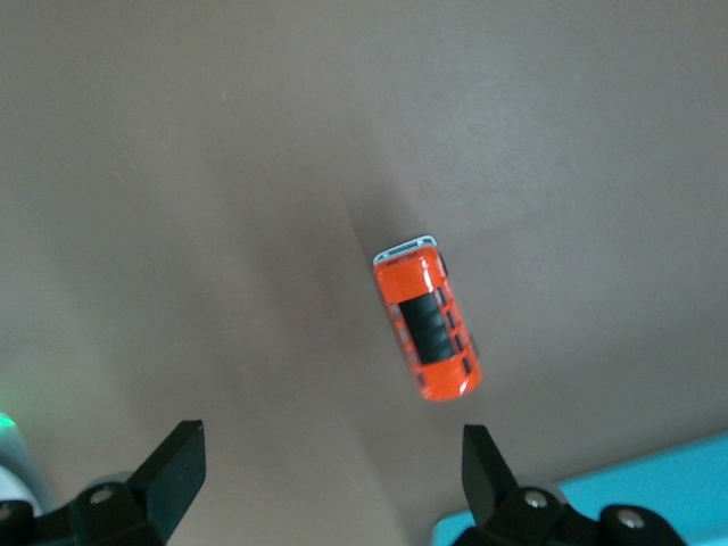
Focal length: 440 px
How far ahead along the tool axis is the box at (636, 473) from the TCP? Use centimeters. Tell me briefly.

About 17.6 cm.

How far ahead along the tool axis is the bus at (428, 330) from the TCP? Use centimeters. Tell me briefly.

About 14.8 cm.

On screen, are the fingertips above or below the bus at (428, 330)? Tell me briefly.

The fingertips appear below the bus at (428, 330) in the camera image.

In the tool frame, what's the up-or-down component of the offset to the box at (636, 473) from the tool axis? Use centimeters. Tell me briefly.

I'd say 12.4 cm down.

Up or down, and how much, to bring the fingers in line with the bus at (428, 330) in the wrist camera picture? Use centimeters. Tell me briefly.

I'd say 0.3 cm up.

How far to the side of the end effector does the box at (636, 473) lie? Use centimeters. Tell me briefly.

About 23.2 cm right.

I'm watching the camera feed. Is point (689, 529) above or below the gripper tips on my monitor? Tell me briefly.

In the camera image, point (689, 529) is below the gripper tips.

